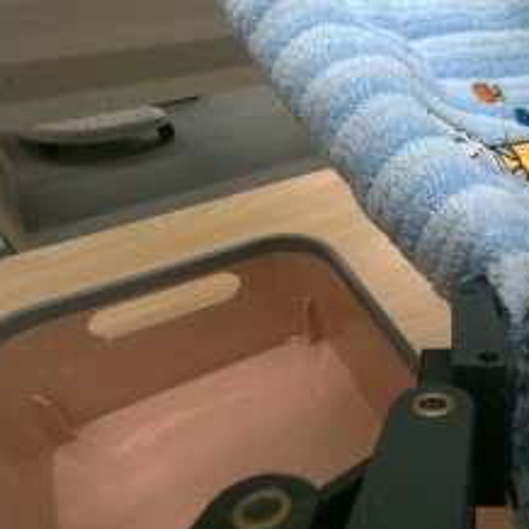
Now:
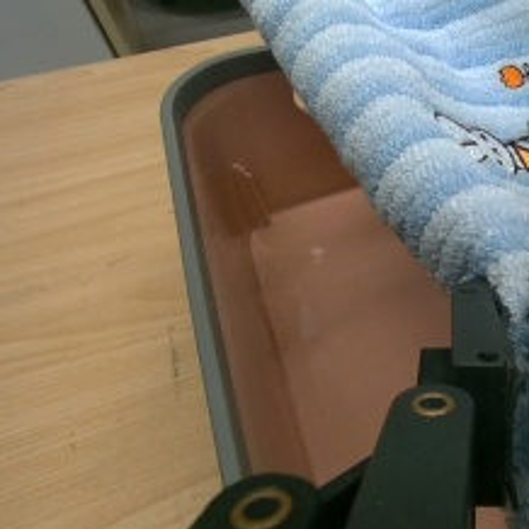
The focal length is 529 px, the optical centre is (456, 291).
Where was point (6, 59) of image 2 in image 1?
out of view
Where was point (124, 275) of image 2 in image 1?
out of view
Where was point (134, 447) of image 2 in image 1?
out of view
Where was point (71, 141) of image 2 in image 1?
out of view
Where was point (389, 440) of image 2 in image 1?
on the gripper
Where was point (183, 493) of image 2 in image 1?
out of view
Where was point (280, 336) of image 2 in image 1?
out of view
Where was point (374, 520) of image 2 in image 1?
on the gripper
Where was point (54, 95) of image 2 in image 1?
out of view
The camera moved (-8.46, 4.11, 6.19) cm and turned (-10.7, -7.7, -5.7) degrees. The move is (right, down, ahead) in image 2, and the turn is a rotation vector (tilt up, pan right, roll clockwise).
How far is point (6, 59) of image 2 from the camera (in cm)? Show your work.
Same point in image 1: out of view, so can't triangulate
Depth by eye ≈ 107.8 cm
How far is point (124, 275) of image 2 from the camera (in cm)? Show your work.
Same point in image 1: out of view, so can't triangulate
Depth by eye ≈ 27.2 cm
